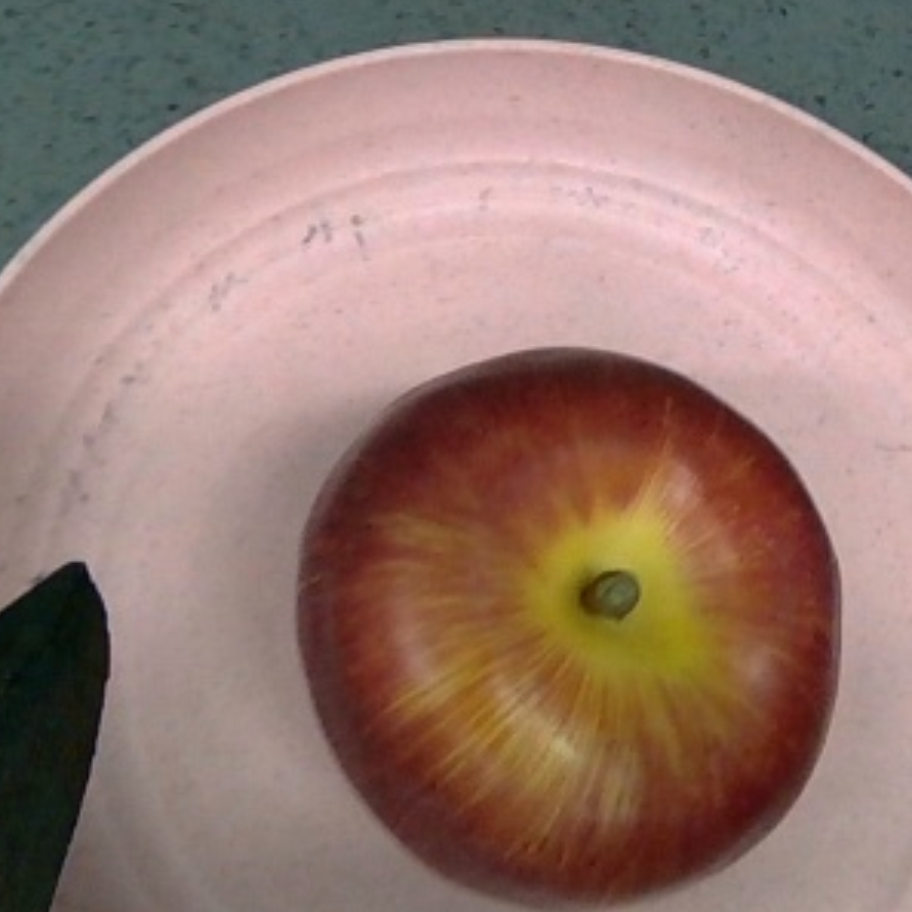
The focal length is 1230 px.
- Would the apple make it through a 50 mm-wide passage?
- no
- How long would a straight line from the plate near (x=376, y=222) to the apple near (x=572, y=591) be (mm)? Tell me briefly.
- Close to 112 mm.
